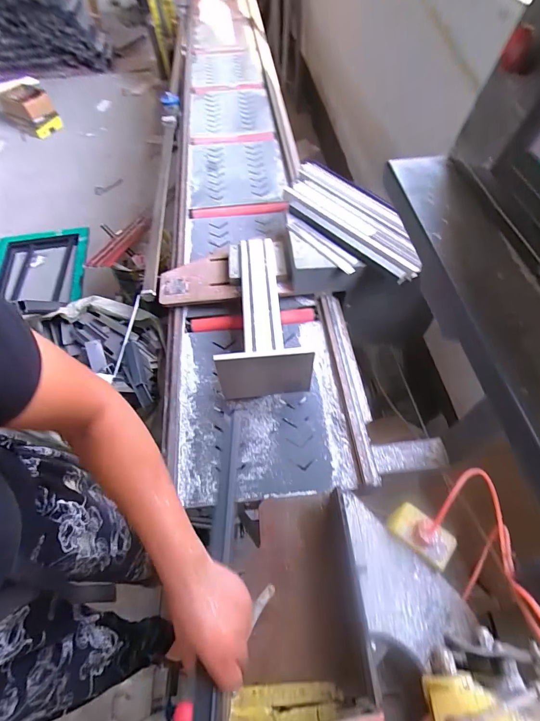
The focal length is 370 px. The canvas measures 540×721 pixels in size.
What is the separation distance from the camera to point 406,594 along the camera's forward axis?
575mm

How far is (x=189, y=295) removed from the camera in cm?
89.9

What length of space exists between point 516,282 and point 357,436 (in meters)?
0.471

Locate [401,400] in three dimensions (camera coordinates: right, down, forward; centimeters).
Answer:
(53.2, 16.1, 149.3)

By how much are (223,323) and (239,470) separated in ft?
1.205

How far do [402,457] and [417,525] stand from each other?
15.1 cm

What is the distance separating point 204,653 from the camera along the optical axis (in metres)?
0.370

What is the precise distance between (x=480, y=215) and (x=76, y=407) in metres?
0.426

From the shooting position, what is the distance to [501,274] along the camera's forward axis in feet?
0.996

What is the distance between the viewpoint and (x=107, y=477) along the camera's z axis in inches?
15.39

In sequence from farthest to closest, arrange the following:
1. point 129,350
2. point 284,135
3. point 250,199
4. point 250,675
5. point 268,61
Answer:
point 268,61, point 284,135, point 250,199, point 129,350, point 250,675

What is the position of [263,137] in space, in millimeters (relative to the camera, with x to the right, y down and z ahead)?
(-23, -838, 1386)

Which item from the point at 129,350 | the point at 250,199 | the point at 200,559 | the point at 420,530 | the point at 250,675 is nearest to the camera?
the point at 200,559

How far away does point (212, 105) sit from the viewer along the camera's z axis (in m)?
1.698

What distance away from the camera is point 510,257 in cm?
32.0

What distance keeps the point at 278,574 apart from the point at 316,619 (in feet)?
0.281

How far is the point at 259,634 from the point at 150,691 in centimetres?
79.3

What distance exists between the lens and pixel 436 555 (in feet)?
1.967

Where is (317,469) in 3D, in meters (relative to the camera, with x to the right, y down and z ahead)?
(0.091, 0.208, 0.703)

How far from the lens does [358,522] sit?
2.091 ft

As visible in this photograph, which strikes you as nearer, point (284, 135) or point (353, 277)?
point (353, 277)

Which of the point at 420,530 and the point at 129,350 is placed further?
the point at 129,350

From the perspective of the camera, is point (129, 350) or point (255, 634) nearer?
point (255, 634)
